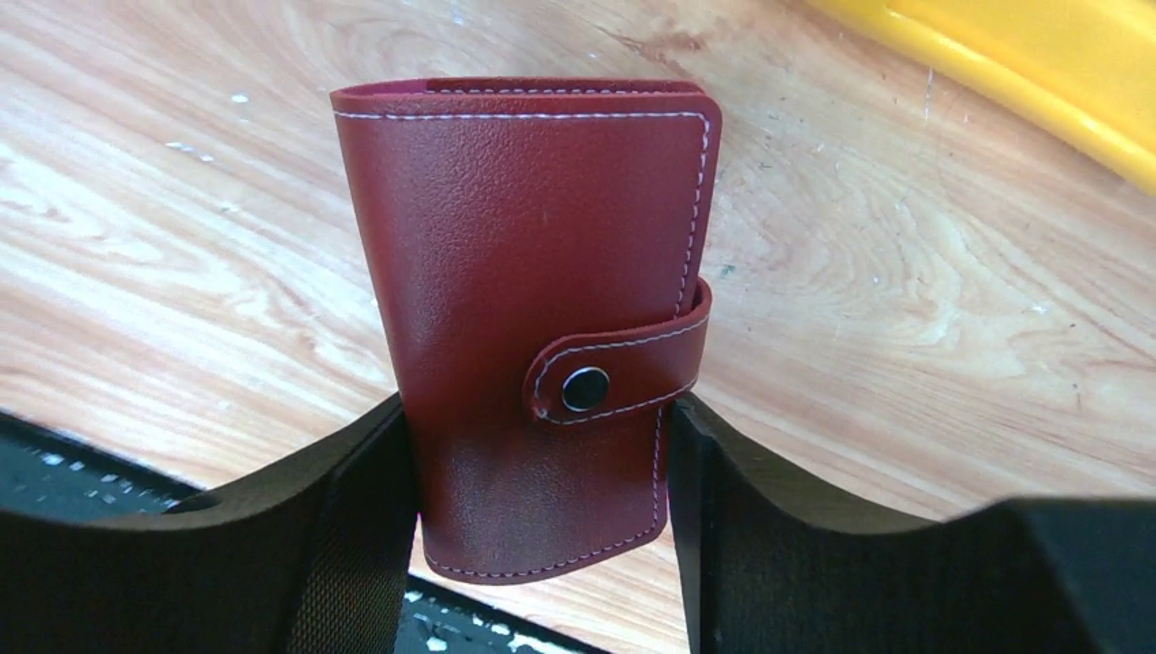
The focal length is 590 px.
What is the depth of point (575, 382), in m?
0.109
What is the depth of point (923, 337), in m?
0.183
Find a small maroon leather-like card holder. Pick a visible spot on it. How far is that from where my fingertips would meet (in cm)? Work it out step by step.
Where the fingertips would meet: pixel (549, 400), depth: about 14.9 cm
Small maroon leather-like card holder: pixel (532, 183), depth: about 9.4 cm
Ahead = object depth - fingertip depth = 9.4 - 14.9 = -5.5 cm
Right of the fingertips: about -0.1 cm
Down from the fingertips: about -4.2 cm
Total distance = sqrt(ahead^2 + right^2 + down^2) = sqrt((-5.5)^2 + (-0.1)^2 + (-4.2)^2) = 6.9 cm
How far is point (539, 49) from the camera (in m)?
0.162
